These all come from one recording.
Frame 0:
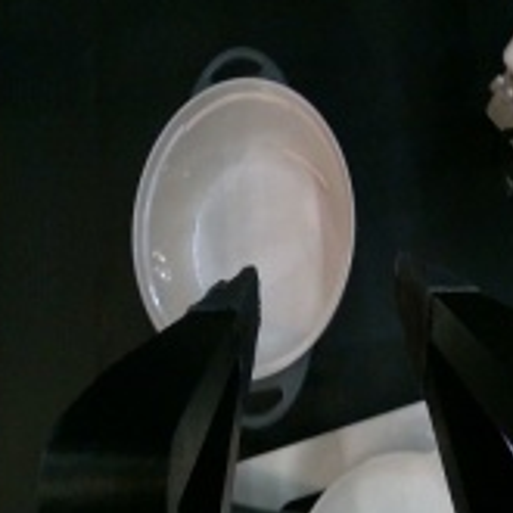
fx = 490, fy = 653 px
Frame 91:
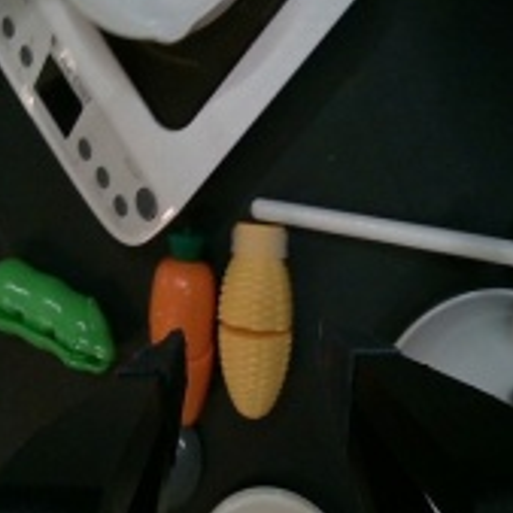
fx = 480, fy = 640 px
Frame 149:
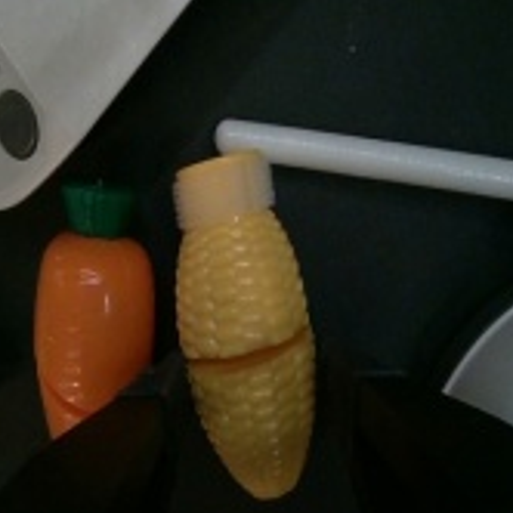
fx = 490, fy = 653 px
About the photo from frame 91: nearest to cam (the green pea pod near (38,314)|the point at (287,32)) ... The point at (287,32).
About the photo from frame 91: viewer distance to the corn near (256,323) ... 9.9 inches.
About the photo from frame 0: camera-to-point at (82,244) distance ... 14.7 inches.
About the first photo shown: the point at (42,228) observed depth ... 15.1 inches.
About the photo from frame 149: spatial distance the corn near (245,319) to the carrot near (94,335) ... 1.7 inches.
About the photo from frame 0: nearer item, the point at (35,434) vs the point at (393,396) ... The point at (393,396).
